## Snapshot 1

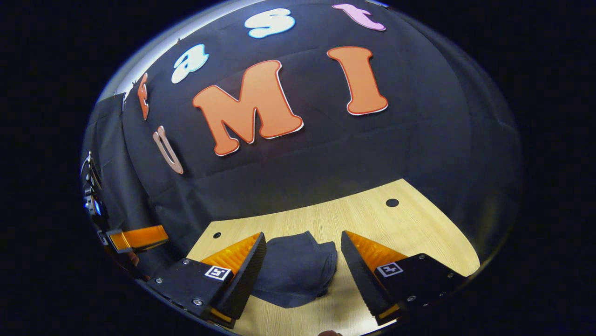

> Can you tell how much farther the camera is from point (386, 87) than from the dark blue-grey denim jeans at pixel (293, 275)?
0.059 metres
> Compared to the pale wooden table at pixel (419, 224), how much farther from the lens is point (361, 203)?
0.227 metres
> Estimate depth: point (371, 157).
0.521 metres
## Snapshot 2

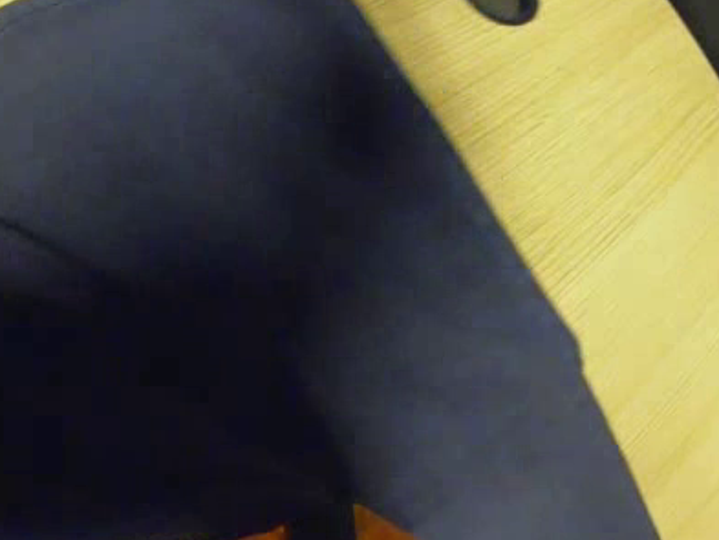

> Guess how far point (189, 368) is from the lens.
0.226 metres
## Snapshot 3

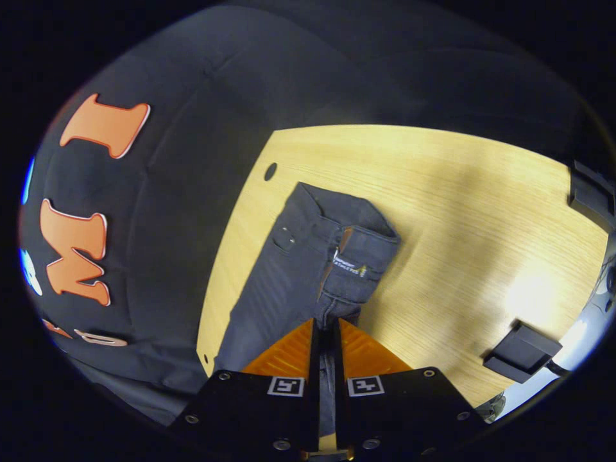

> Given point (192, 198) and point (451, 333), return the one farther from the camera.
point (192, 198)
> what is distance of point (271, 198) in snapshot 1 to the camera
0.627 metres
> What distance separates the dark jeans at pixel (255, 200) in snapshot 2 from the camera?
0.252 metres
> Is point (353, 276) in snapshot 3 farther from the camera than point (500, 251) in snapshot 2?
no
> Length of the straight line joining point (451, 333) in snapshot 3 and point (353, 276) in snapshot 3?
0.117 metres
